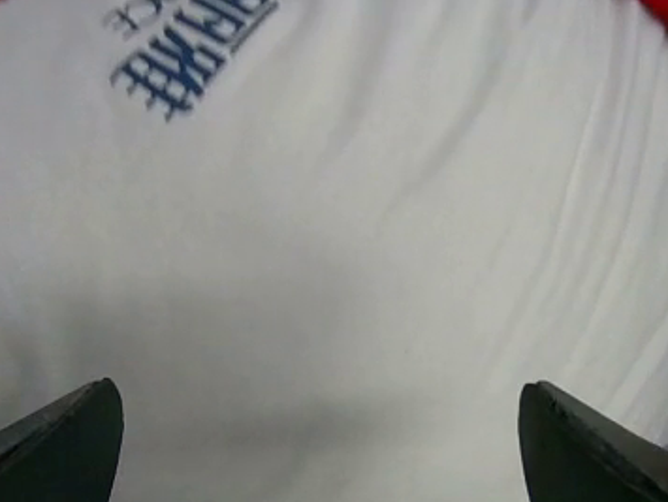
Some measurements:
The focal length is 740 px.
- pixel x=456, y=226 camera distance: 23 centimetres
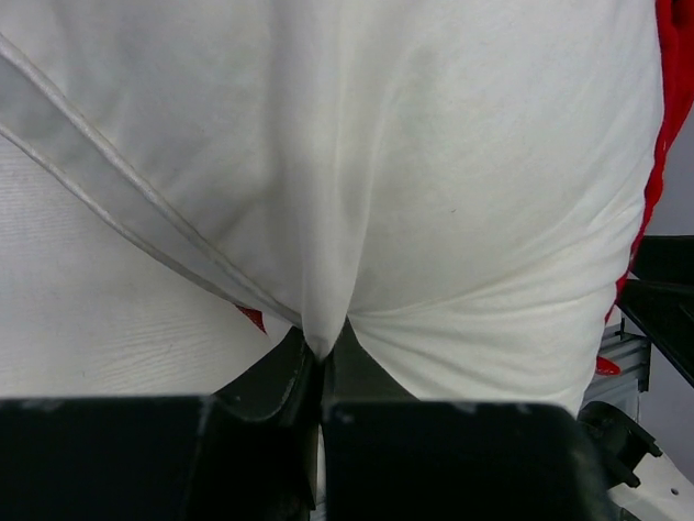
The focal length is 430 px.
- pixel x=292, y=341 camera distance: 11 centimetres
